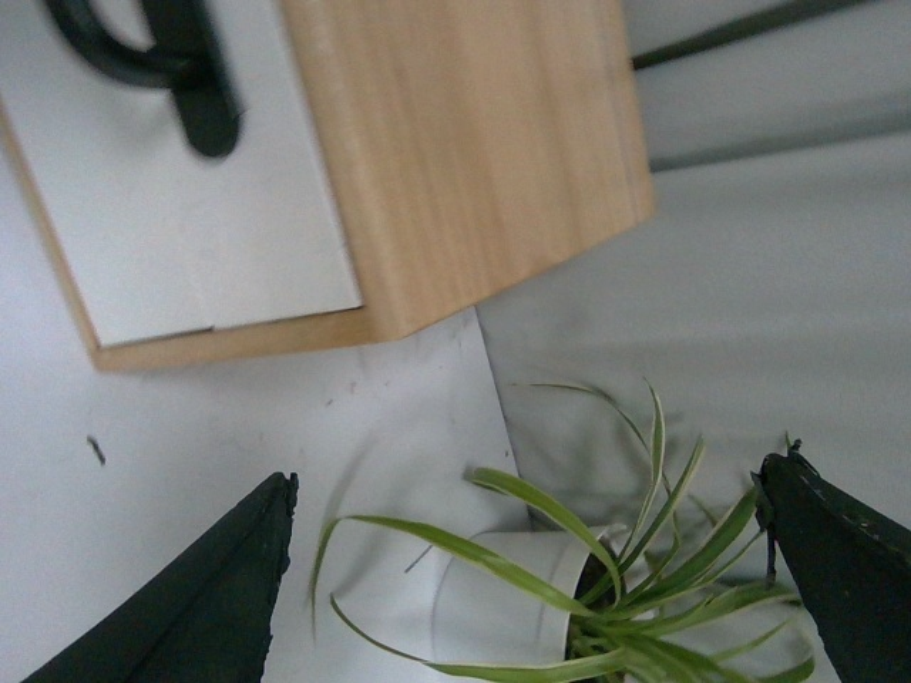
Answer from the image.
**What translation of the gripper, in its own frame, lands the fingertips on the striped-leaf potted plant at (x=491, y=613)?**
right: 1.9 cm, down: 32.2 cm and forward: 19.6 cm

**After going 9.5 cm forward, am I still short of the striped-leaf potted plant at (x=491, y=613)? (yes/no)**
yes

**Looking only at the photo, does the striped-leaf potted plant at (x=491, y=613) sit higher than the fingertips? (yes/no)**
no

